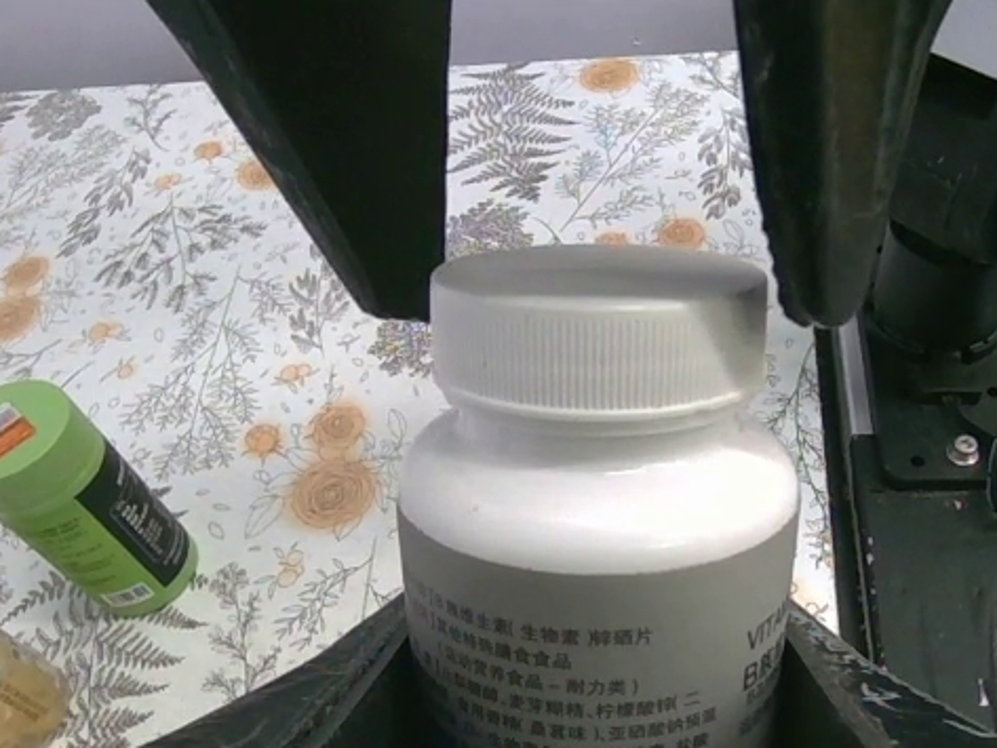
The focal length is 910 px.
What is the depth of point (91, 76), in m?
0.702
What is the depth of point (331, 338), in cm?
50.0
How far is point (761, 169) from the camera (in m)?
0.082
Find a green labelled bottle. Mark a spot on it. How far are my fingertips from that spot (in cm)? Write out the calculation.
Where the fingertips would meet: at (595, 615), depth ≈ 14.9 cm
Green labelled bottle: at (24, 449), depth ≈ 32.8 cm
Forward = object depth - fingertip depth = 32.8 - 14.9 = 17.9 cm
Right of the fingertips ≈ -21.1 cm
Down from the fingertips ≈ -3.7 cm
Total distance = √(forward² + right² + down²) = √(17.9² + (-21.1)² + (-3.7)²) = 27.9 cm
